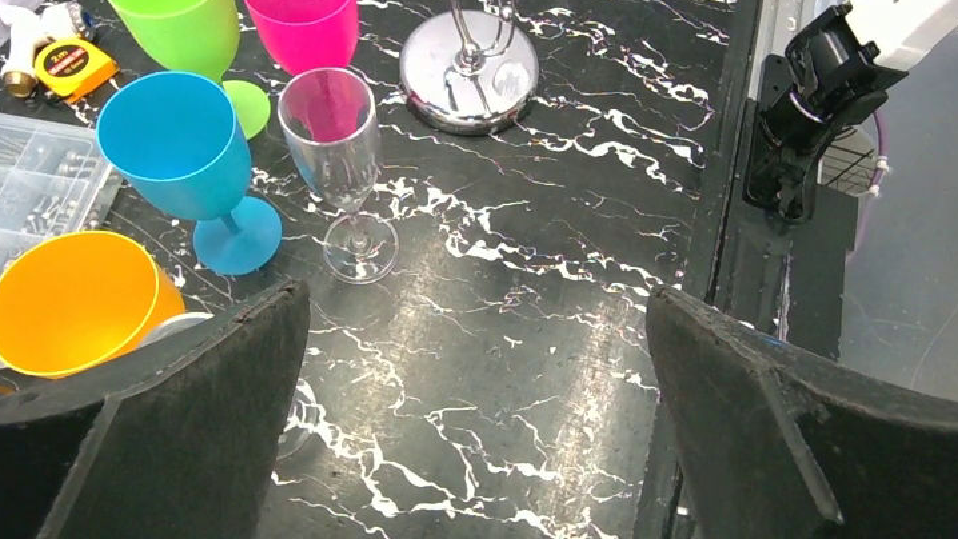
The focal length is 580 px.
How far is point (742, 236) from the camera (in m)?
0.56
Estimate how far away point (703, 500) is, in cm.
11.1
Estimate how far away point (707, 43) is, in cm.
66.0
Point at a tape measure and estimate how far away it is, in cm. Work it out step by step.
Location: (76, 66)
Opposite edges: (45, 86), (97, 48)
Apparent span = √((97 − 45)² + (86 − 48)²) = 64 px
Real span ≈ 5.7 cm
Depth = focal length × real span ÷ apparent span = 580 × 5.7 ÷ 64 = 51.7 cm
